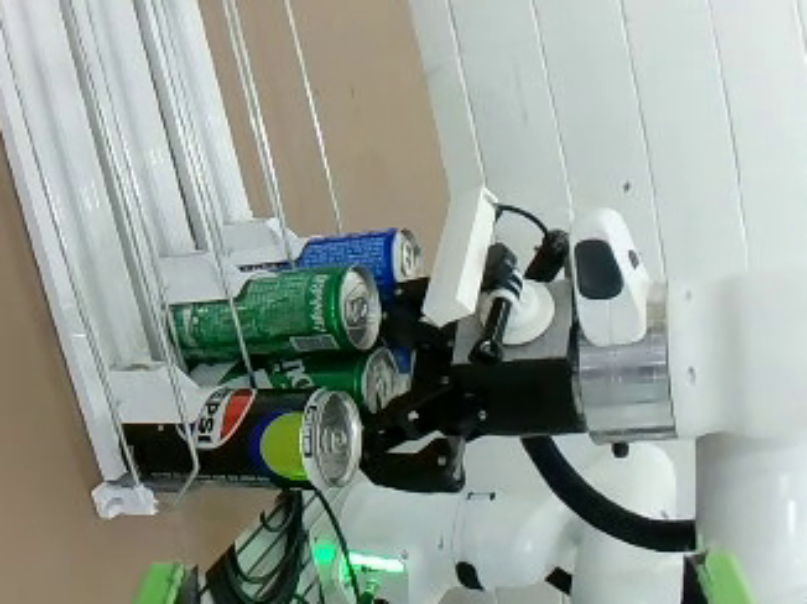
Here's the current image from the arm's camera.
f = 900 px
Prompt: If the black can at <256, 436> is the target, which direction of camera turn would worsen the aim, left or right?
(1) right
(2) left
Response: (1)

Prompt: If you convert top-origin pixel y to y-up coordinates using y' = height - y, which has the smaller y', the black can at <256, 436> or the green can at <323, 310>?
(1) the green can
(2) the black can
Response: (2)

